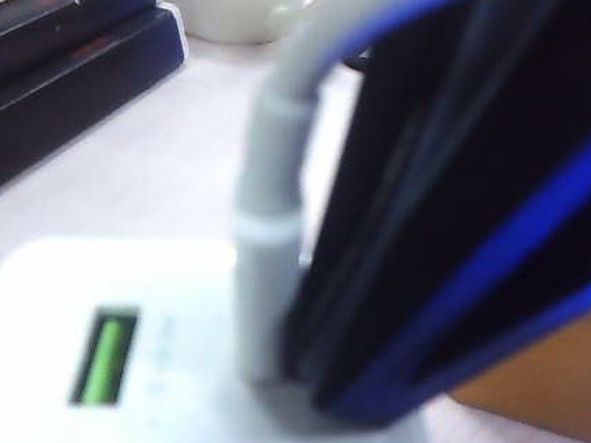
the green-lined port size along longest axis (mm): 12
